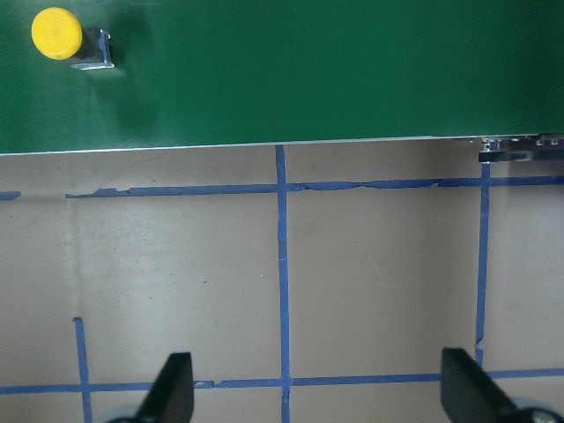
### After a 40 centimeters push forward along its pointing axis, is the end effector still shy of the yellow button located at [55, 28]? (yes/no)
No

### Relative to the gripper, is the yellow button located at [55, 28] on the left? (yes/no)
Yes

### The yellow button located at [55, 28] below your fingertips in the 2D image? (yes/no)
No

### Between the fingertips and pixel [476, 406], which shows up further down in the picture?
Pixel [476, 406]

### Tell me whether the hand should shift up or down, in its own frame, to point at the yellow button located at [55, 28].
Up

